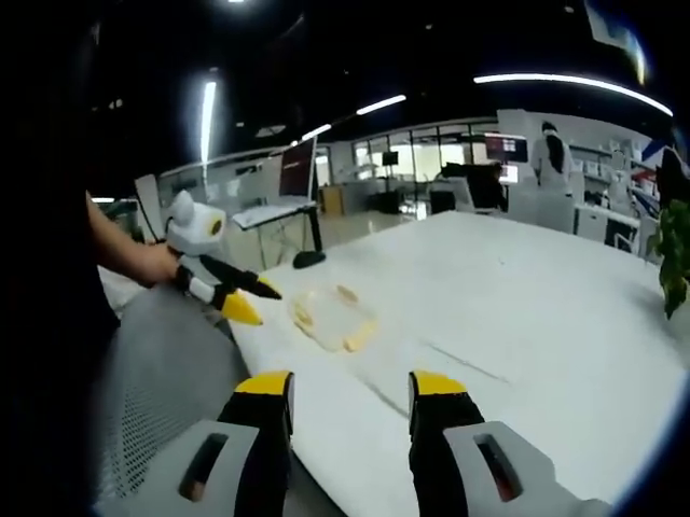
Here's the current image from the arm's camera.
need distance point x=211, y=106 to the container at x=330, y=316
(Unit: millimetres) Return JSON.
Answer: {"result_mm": 3991}
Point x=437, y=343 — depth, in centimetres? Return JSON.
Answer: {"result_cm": 30.7}
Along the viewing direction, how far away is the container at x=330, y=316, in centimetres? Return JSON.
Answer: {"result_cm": 40.5}
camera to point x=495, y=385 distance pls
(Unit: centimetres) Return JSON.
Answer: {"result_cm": 21.4}
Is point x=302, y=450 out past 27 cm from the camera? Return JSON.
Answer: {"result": false}
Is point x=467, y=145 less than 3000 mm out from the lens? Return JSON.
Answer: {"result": false}
